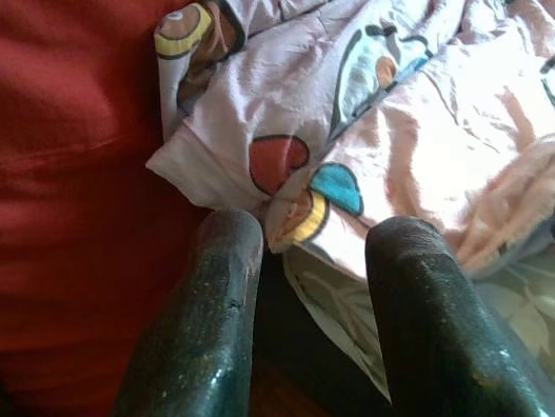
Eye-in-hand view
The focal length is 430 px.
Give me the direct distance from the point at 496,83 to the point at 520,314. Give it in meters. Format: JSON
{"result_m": 0.253}
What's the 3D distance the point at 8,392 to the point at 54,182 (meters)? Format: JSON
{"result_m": 0.272}
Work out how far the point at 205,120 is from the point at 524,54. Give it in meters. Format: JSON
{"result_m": 0.402}
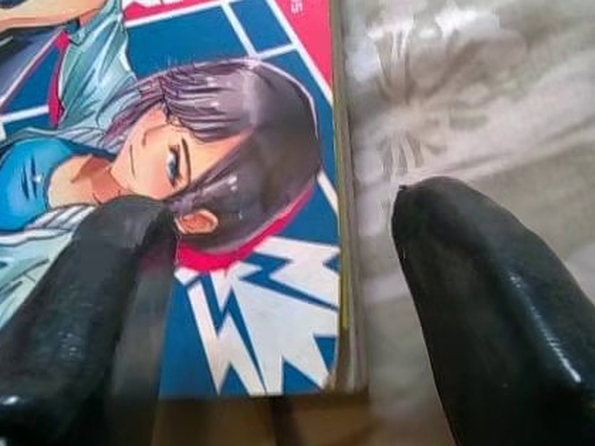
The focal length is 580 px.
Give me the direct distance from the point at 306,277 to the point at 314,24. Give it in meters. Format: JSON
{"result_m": 0.060}
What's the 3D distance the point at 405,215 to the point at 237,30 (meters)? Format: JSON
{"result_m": 0.063}
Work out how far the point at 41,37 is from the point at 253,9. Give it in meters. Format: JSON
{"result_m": 0.062}
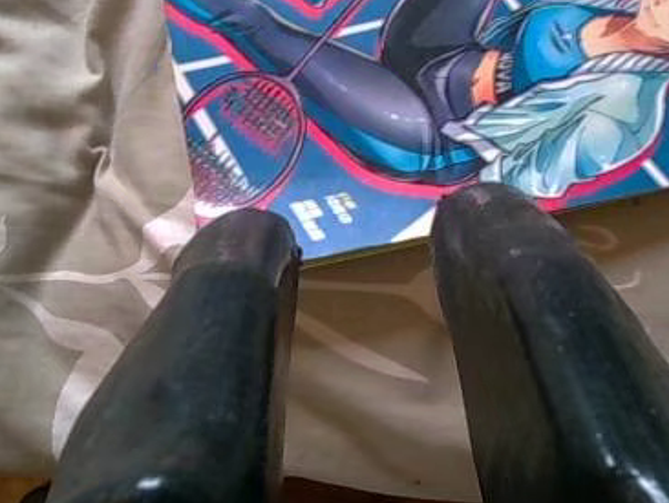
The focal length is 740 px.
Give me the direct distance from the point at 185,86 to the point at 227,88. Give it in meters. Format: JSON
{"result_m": 0.013}
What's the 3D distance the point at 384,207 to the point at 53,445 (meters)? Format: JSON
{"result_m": 0.144}
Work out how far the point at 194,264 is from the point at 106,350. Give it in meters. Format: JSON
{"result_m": 0.189}
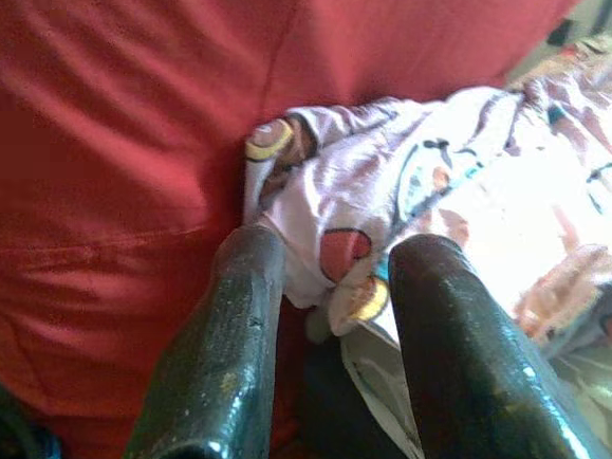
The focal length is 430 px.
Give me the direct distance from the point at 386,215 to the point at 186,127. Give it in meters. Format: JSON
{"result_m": 0.201}
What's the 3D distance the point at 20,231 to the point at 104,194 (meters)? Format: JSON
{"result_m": 0.065}
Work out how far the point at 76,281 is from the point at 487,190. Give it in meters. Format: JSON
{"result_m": 0.416}
